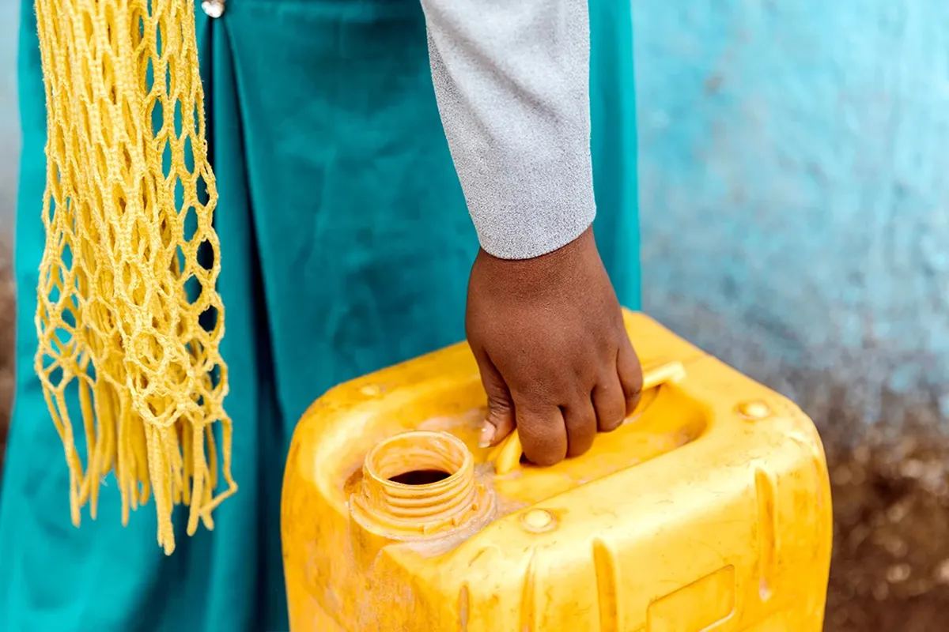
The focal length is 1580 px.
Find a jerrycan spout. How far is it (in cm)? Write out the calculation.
Location: (418, 486)
Opposite edges: (350, 500), (474, 475)
Apparent size = √((474 − 350)² + (500 − 475)²) = 126 px
Real size ≈ 6.2 cm
Distance = focal length × real size / apparent size = 1580 × 6.2 / 126 = 77.7 cm
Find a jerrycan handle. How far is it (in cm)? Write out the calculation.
Location: (512, 442)
Opposite edges: (489, 460), (682, 364)
Apparent size = √((682 − 489)² + (460 − 364)²) = 216 px
Real size ≈ 11.1 cm
Distance = focal length × real size / apparent size = 1580 × 11.1 / 216 = 81.2 cm
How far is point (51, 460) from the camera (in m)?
1.012
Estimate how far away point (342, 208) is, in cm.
91.1
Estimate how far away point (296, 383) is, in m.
0.954
